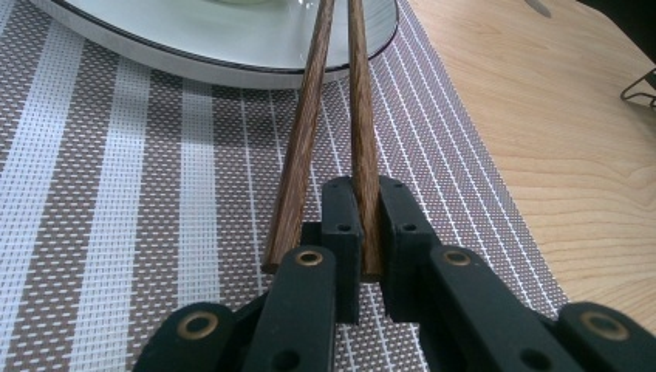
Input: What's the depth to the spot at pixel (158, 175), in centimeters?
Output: 10.9 cm
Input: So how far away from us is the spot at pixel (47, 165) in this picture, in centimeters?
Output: 9.7 cm
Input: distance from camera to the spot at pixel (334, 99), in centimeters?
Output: 16.5 cm
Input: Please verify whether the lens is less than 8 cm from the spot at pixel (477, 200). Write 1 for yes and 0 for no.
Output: 0
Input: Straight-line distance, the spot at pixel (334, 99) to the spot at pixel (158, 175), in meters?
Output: 0.090 m
